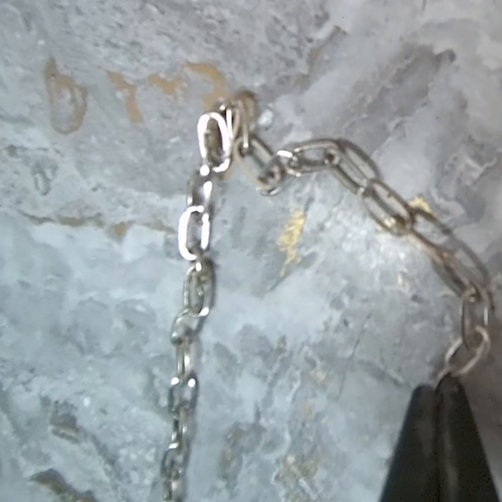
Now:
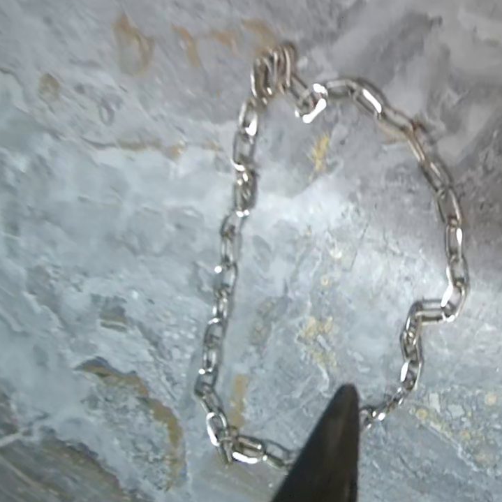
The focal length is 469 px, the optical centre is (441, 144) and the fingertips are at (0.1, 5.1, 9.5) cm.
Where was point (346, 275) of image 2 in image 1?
[333, 405]
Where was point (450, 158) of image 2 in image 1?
[474, 253]
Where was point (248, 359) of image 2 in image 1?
[216, 496]
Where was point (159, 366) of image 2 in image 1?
[117, 490]
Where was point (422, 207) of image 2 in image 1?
[433, 321]
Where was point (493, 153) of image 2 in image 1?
out of view
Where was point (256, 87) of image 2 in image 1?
[207, 152]
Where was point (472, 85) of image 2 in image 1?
out of view
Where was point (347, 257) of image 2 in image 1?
[333, 381]
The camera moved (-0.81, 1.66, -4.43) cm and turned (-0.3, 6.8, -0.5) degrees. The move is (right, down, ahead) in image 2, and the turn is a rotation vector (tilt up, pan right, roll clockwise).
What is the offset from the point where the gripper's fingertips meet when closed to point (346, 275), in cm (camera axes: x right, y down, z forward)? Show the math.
In image 1: (333, 405)
Lens distortion: small
Without the rotation = (333, 405) rotated by (0.3, -6.8, 0.5) degrees = (270, 410)
Disparity in y = 410 - 275 = 135 px
Pixels from centre = 410 - 144 = 266 px
Depth = (focal length * move down - pixels from centre * move ahead) / disparity = (469 * 1.66 - 266 * (-4.43)) / 135 = (778.54 - (-1178.38)) / 135 = 1956.92 / 135 = 14.5 cm
Right of the camera ≈ -2.9 cm
Down from the camera ≈ 3.8 cm
Offset = (right, down, depth) - fingertips = (-2.9, 3.8, 14.5) - (0.1, 5.1, 9.5) = (-3.0, -1.3, 5.0) cm
Between the fingers? no
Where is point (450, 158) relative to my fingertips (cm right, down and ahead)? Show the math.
In image 1: (474, 253)
Lens distortion: small
Without the rotation = (474, 253) rotated by (0.3, -6.8, 0.5) degrees = (417, 250)
Disparity in y = 250 - 158 = 92 px
Pixels from centre = 250 - 144 = 106 px
Depth = (focal length * move down - pixels from centre * move ahead) / disparity = (469 * 1.66 - 106 * (-4.43)) / 92 = (778.54 - (-469.58)) / 92 = 1248.12 / 92 = 13.6 cm
Right of the camera = (x - centre x) * depth / focal length = (450 - 441) * 13.6 / 469 = 0.3 cm
Down from the camera = (y - centre y) * depth / focal length = (158 - 144) * 13.6 / 469 = 0.4 cm
Offset = (right, down, depth) - fingertips = (0.3, 0.4, 13.6) - (0.1, 5.1, 9.5) = (0.2, -4.7, 4.1) cm
Between the fingers? no
